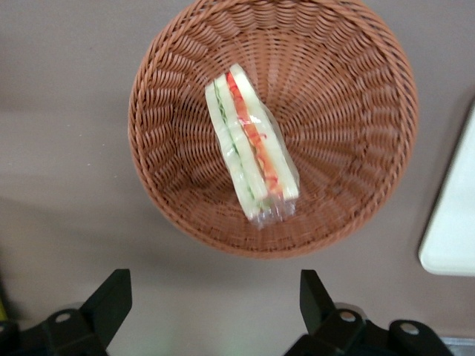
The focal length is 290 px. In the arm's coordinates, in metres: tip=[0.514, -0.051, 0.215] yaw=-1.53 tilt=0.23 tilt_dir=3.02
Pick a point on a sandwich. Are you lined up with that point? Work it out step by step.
Sandwich: pixel (251, 144)
Going straight down, the gripper lands at: (234, 158)
Error right in the picture ≈ 0.020 m
Error up in the picture ≈ 0.043 m
Picture right, in the arm's axes = (cos(yaw), sin(yaw)) = (cos(-1.53), sin(-1.53)) = (0.041, -0.999)
Picture up, in the arm's axes = (-sin(yaw), cos(yaw)) = (0.999, 0.041)
Move = error right · picture right + error up · picture up = 0.020 · (0.041, -0.999) + 0.043 · (0.999, 0.041) = (0.044, -0.018) m
New position = tip + move = (0.514, -0.051) + (0.044, -0.018) = (0.558, -0.069) m
Length of the move = √(0.044² + (-0.018)²) = 0.048 m
Lined up (within 0.02 m)? 0.048 ≥ 0.02, so no
